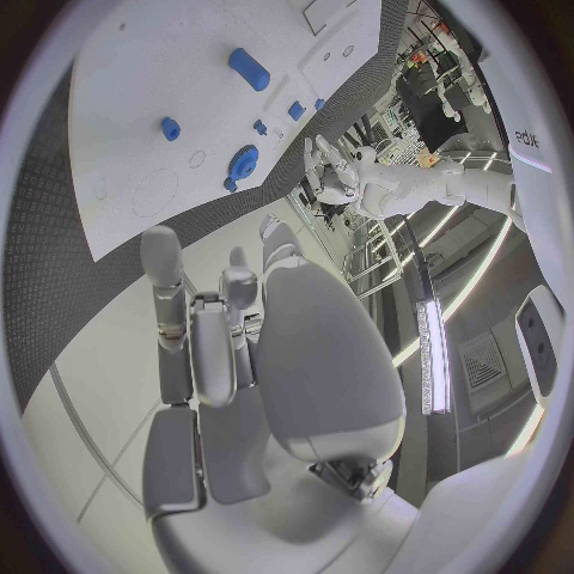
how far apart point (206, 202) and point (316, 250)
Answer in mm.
Straight-line distance, point (206, 202) to point (316, 250): 1171 mm.
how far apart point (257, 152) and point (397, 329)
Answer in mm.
Straight-line distance, point (257, 152) to point (397, 329): 2758 mm.
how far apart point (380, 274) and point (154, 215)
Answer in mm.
Straight-line distance, point (380, 274) to point (154, 215): 3511 mm.
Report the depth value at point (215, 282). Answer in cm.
The z-distance from the camera to point (215, 282) is 107.2 cm.
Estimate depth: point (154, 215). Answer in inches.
Seen from the camera, point (154, 215) lies at a depth of 7.2 in.
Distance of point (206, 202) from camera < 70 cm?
yes
